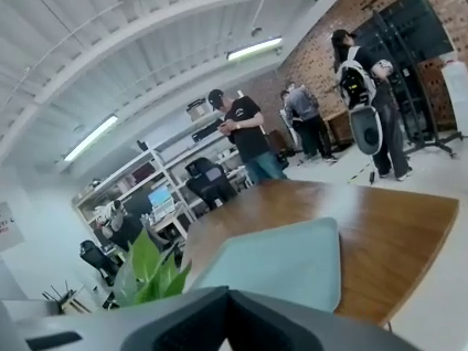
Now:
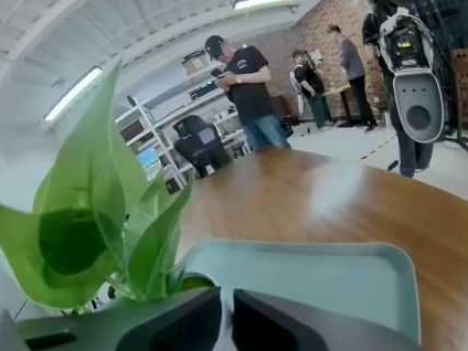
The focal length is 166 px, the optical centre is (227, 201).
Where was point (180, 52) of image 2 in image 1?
[184, 100]
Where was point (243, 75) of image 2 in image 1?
[241, 122]
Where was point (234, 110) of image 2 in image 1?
[235, 150]
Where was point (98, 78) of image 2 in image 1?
[113, 125]
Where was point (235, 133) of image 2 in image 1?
[238, 169]
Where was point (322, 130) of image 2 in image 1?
[316, 158]
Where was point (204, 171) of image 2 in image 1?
[214, 204]
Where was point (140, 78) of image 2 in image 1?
[150, 124]
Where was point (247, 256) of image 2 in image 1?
[258, 241]
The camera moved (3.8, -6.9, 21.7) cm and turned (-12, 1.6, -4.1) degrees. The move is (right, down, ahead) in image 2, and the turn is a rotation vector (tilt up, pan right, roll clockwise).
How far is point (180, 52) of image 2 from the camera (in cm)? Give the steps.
Match in image 1: (184, 100)
Lens distortion: too large to triangulate
Estimated depth ≈ 239.4 cm
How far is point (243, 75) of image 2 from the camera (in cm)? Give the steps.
Match in image 1: (241, 122)
Lens distortion: too large to triangulate
Estimated depth ≈ 111.9 cm
